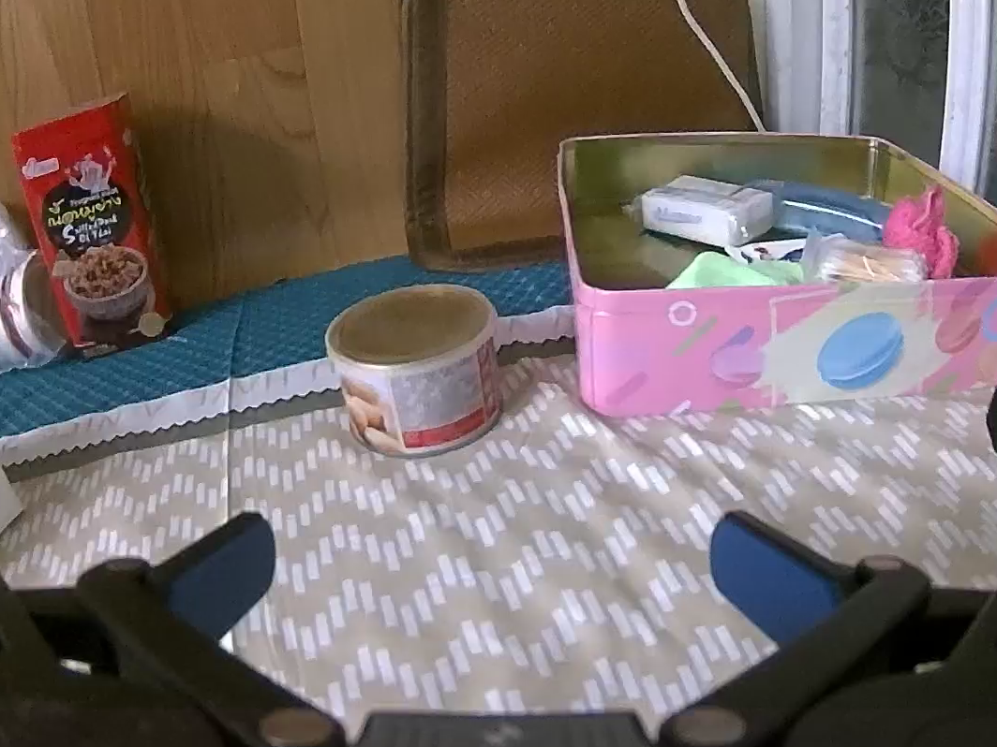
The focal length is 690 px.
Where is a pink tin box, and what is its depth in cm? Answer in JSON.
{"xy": [653, 348], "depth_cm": 32.4}
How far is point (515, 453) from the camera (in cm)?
32.6
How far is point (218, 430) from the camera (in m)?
0.365
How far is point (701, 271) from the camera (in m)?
0.381
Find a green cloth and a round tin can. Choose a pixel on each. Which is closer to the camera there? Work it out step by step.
Green cloth: at (710, 268), depth ≈ 38.3 cm
Round tin can: at (414, 352), depth ≈ 31.7 cm
Depths: 31.7 < 38.3
Answer: round tin can
